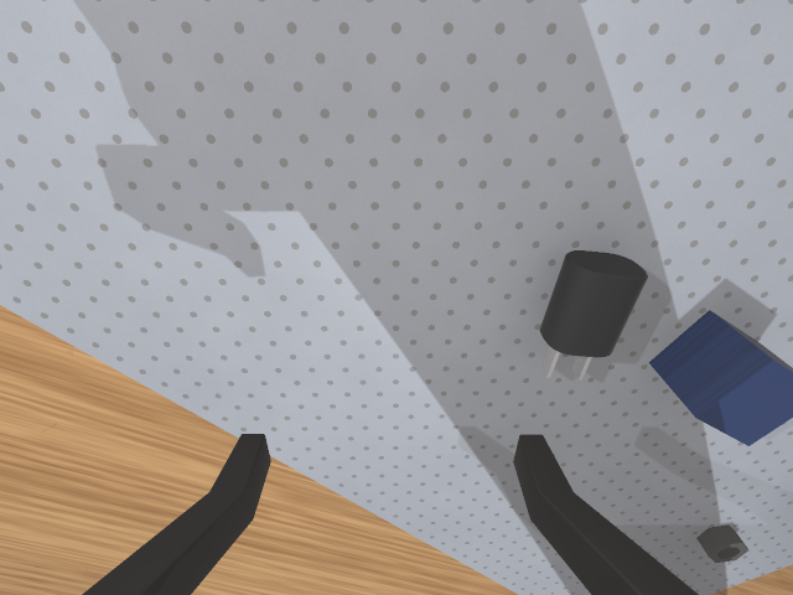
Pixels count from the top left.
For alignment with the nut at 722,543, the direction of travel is right.
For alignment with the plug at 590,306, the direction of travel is right.
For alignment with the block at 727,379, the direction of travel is right.
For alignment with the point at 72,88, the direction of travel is left.
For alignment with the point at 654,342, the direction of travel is right.
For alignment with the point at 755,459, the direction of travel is right.
